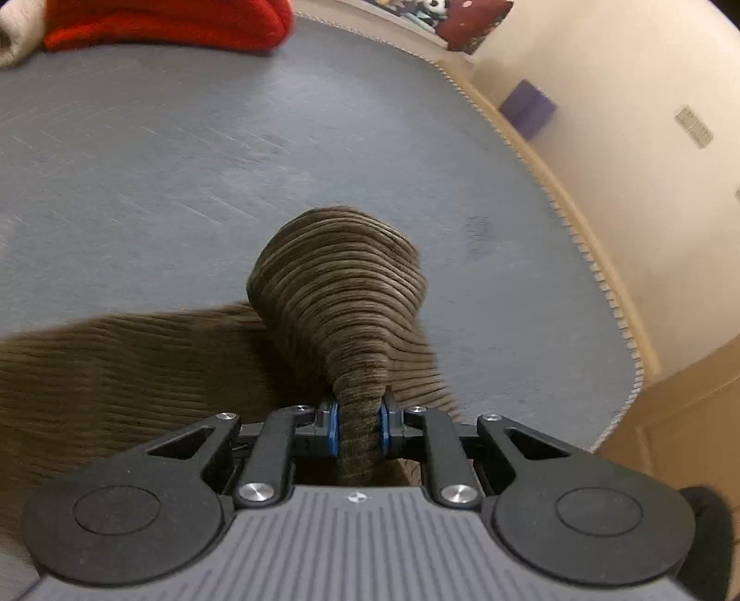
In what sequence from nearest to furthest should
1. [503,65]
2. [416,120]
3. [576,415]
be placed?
[576,415] < [416,120] < [503,65]

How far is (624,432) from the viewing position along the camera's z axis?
104.5cm

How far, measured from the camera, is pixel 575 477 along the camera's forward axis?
2.37 inches

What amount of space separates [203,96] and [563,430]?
2.579 ft

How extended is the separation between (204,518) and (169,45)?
84.3cm

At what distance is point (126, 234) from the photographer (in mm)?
287

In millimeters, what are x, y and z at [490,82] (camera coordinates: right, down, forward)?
(645, -1114, 1332)

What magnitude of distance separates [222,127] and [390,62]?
2.838ft

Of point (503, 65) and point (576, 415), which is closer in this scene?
point (576, 415)

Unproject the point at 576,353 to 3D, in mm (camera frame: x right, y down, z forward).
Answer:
(426, 83, 578)

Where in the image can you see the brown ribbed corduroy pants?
(138,370)

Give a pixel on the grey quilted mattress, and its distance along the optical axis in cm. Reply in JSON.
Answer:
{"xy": [184, 162], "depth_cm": 36.7}

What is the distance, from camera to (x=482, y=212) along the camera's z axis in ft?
2.12

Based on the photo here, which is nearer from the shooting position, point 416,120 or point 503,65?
point 416,120

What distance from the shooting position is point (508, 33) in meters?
1.10

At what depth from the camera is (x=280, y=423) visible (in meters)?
0.10

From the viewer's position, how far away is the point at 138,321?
0.24 m

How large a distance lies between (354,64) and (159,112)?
0.65 metres

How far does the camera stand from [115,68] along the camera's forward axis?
393 millimetres
